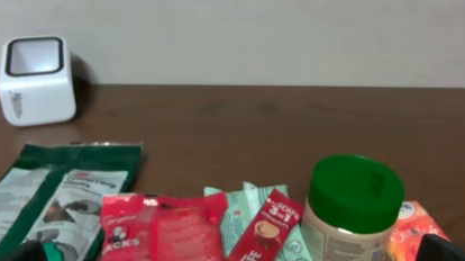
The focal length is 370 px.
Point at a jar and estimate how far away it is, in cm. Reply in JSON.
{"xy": [355, 197], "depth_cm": 24.8}
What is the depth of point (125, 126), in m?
0.489
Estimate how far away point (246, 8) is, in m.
0.552
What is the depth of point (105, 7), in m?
0.545
